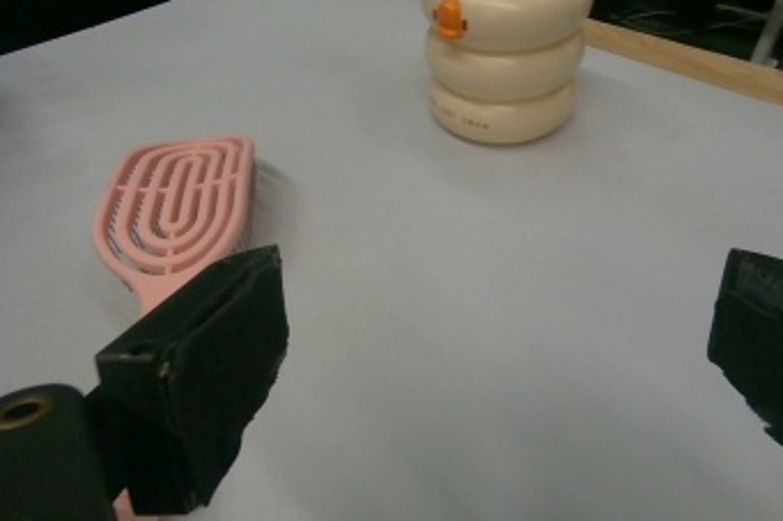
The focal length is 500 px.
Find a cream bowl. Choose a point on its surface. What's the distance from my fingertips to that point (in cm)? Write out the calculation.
Where the fingertips would meet: at (486, 274), depth ~ 11.2 cm
Cream bowl: at (504, 10), depth ~ 26.9 cm
Ahead = object depth - fingertip depth = 26.9 - 11.2 = 15.7 cm
Right of the fingertips ~ 2.2 cm
Down from the fingertips ~ -13.3 cm
Straight-line distance = sqrt(ahead**2 + right**2 + down**2) = sqrt(15.7**2 + 2.2**2 + (-13.3)**2) = 20.7 cm
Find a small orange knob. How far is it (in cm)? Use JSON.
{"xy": [448, 19], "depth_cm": 27.7}
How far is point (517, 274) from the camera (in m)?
0.259
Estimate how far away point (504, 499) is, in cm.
18.4
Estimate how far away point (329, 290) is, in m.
0.256
